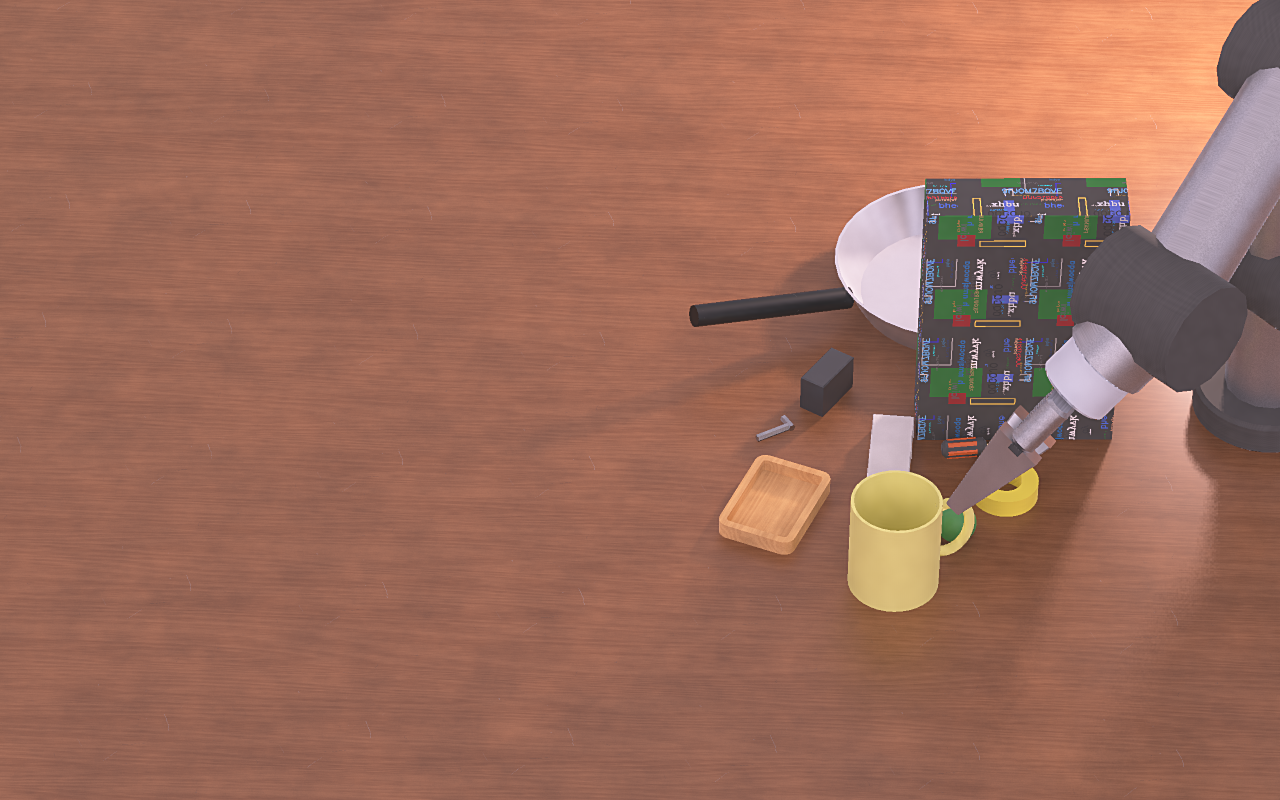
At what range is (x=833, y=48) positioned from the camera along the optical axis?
5.650 m

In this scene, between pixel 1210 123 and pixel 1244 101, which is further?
pixel 1210 123

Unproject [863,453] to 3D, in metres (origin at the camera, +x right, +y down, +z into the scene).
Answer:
(0.218, 0.052, 5.171)

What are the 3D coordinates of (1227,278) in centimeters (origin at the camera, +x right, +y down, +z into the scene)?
(53.3, -11.0, 482.0)

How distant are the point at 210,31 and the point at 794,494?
95.0cm

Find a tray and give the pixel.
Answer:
[774,504]

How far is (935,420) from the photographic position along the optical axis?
5.168 metres

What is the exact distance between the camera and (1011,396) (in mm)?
5148

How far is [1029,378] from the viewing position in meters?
5.133

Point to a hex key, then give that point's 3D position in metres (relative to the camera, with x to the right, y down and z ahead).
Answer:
[776,430], at (0.133, 0.030, 5.187)

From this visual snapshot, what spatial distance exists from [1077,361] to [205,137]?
1141 mm

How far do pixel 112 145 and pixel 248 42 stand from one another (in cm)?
21.9

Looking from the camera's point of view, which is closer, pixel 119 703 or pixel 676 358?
pixel 119 703

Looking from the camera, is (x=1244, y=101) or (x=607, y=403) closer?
(x=1244, y=101)

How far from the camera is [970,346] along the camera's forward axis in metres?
5.105

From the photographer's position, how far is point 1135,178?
5.489 m

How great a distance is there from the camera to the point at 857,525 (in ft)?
16.276

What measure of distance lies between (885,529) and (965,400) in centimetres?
25.7

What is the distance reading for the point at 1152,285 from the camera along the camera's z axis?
4.761 meters
